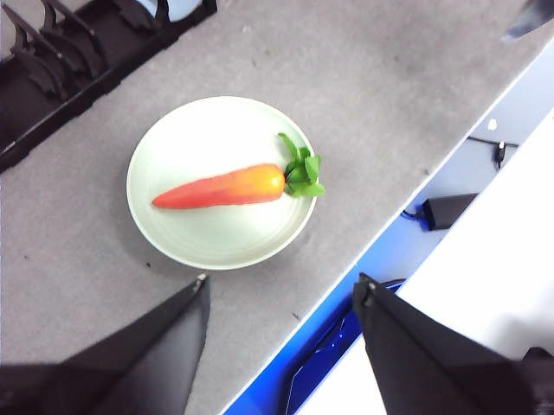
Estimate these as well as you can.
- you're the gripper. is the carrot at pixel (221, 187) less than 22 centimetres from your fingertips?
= No
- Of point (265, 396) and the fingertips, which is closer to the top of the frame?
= The fingertips
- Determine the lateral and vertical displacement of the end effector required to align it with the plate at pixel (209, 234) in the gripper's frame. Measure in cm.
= 8.0 to the left / 10.1 down
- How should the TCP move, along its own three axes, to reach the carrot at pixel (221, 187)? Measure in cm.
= 6.5 to the left / 5.0 down / 28.1 forward
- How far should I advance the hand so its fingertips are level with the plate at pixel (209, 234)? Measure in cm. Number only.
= 27.5
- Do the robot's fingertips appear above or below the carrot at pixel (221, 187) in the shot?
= Below
